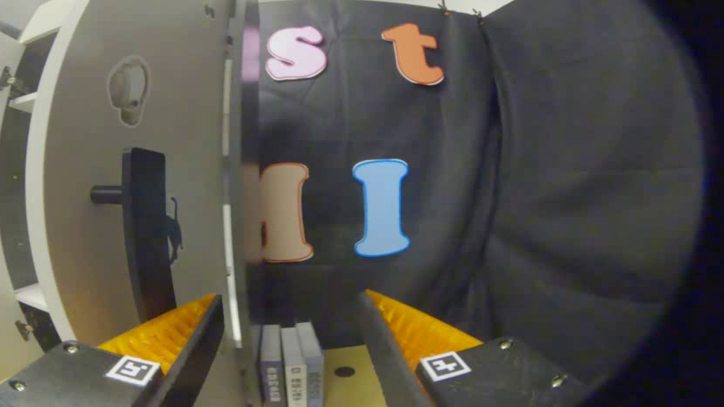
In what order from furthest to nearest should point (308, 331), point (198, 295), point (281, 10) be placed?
point (281, 10) > point (308, 331) > point (198, 295)

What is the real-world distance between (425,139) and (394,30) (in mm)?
420

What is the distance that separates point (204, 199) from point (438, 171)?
26.98 inches

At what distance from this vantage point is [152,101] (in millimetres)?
156

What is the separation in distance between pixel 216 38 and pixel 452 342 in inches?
15.48

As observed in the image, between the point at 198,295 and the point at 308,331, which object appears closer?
the point at 198,295

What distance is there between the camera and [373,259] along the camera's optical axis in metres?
0.79

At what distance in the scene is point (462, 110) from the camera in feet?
2.64

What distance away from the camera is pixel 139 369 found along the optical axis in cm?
5.1

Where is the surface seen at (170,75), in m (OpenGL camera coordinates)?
(-0.157, 0.125, -0.175)

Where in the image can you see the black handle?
(146,228)

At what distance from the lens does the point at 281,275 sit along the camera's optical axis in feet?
2.40

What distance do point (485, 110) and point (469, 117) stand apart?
77 mm

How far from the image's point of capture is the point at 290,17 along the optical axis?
0.69 metres

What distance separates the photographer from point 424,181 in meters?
0.81

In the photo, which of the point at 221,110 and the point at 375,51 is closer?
the point at 221,110

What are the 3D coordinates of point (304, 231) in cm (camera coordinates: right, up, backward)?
(-15.1, -8.6, -73.4)

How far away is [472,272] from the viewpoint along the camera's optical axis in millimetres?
912
